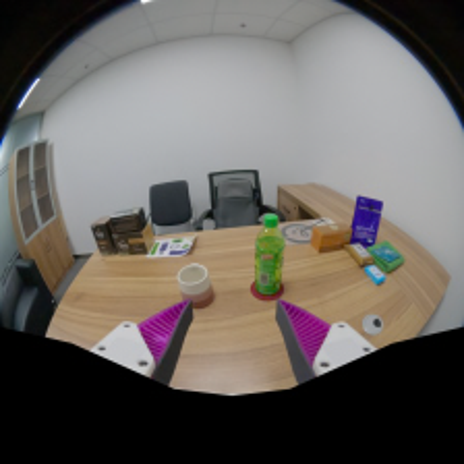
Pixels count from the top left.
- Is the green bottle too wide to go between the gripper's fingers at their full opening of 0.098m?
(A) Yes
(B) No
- B
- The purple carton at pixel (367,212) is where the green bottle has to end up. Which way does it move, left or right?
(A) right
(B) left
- A
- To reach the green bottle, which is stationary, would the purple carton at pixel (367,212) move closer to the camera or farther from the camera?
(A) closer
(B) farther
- A
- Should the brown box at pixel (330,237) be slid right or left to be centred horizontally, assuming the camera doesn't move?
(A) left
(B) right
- A
